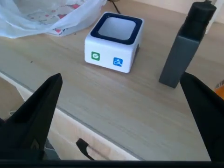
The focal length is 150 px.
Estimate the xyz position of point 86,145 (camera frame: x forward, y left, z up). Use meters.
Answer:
(0.281, 0.048, -0.115)

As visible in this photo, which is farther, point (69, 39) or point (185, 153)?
point (69, 39)

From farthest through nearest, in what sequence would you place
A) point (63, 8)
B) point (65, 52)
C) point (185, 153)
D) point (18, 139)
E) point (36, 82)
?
point (63, 8), point (65, 52), point (36, 82), point (185, 153), point (18, 139)

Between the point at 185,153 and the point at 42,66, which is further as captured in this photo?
the point at 42,66

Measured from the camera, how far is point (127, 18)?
32.2 centimetres

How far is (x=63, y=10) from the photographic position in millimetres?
486

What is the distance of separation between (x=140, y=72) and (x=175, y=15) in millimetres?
308

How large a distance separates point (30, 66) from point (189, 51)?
0.294 meters

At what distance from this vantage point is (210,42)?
39.1cm

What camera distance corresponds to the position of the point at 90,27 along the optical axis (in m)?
0.426

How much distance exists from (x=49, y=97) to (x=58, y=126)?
0.266 meters

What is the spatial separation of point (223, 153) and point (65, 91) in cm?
24.4

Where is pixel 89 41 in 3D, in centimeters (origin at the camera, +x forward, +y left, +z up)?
(28.1, 4.4, 7.8)

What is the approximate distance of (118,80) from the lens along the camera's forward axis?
29.3 centimetres

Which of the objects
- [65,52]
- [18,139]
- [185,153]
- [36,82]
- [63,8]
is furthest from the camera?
[63,8]

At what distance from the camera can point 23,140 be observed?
0.213 feet

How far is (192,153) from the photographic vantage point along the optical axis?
0.211m

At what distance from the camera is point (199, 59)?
34.5 centimetres

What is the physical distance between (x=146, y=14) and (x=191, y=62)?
0.800 feet

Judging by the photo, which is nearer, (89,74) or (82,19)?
(89,74)

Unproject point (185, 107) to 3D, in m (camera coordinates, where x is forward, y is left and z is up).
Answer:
(0.258, -0.123, -0.039)

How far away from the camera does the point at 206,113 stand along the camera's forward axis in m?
0.090

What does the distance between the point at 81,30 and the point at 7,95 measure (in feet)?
3.630
